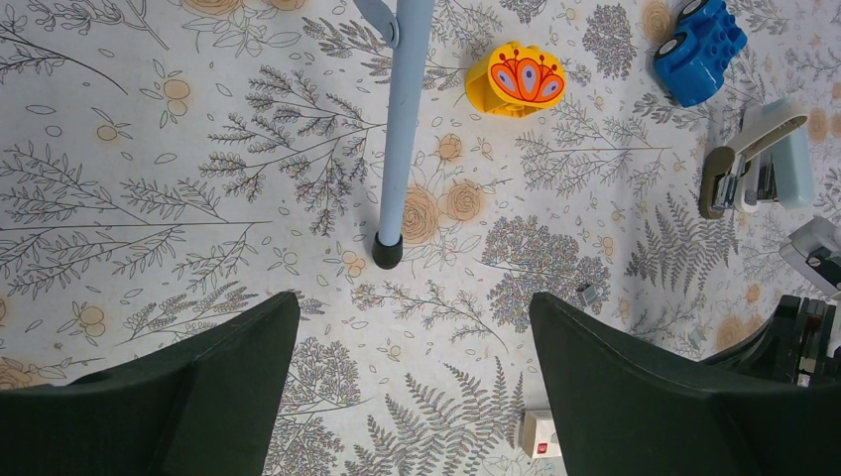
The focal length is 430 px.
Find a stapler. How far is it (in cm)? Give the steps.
Location: (740, 183)
Edge pixels: (745, 112), (759, 202)
Size in the image = √((759 − 745)² + (202 − 112)²) = 91 px
True size ≈ 9.3 cm
Depth = focal length × true size / size in the image = 430 × 9.3 / 91 = 43.9 cm
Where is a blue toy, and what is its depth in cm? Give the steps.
Location: (693, 57)
Edge pixels: (673, 35), (726, 67)
Size in the image = √((726 − 673)² + (67 − 35)²) = 62 px
True size ≈ 5.1 cm
Depth = focal length × true size / size in the image = 430 × 5.1 / 62 = 35.4 cm
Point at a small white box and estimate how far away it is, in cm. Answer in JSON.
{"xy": [539, 438], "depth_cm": 32.3}
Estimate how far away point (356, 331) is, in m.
0.281
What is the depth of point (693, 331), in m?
0.410
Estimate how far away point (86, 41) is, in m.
0.220
